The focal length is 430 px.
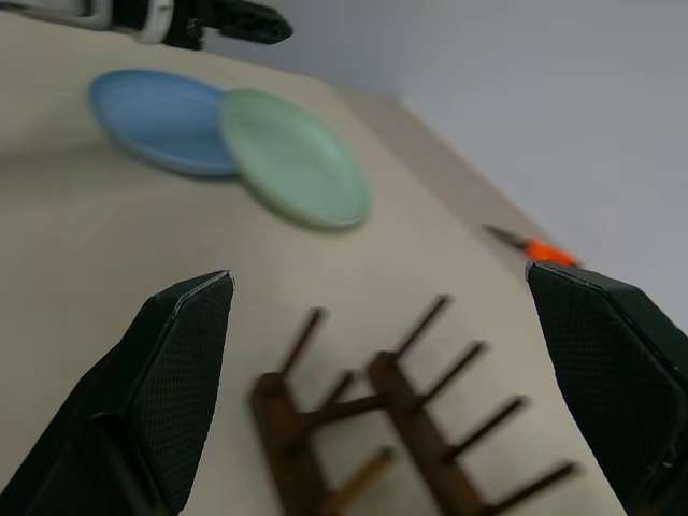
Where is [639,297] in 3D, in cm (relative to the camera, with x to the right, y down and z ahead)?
(5.2, 0.7, 7.3)

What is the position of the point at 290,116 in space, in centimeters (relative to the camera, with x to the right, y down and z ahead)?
(-5.8, -17.2, 51.9)

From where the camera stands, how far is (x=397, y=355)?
0.31 meters

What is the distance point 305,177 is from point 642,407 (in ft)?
1.48

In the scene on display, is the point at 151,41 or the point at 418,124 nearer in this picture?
the point at 151,41

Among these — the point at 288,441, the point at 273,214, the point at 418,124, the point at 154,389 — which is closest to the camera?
the point at 154,389

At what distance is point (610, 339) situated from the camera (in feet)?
0.23

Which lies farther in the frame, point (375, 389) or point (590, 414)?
point (375, 389)

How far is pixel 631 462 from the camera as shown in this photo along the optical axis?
0.07 m

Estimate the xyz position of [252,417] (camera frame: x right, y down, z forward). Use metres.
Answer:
(-0.053, 0.099, 0.260)

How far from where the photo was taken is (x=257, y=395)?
25.7cm

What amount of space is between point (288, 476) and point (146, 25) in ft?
0.96

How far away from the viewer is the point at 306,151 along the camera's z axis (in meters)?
0.53

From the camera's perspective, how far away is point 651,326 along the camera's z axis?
0.07m

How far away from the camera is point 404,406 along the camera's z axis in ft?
0.97

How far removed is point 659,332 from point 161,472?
0.08m

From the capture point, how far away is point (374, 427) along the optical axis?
29.2 cm

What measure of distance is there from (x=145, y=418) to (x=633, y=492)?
0.08 meters

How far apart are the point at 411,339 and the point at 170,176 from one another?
0.26m

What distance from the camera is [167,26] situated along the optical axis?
28.7 cm

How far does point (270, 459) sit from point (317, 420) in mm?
37

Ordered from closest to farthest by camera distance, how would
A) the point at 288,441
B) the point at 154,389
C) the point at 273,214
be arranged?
the point at 154,389 < the point at 288,441 < the point at 273,214

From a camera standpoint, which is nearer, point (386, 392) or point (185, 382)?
point (185, 382)
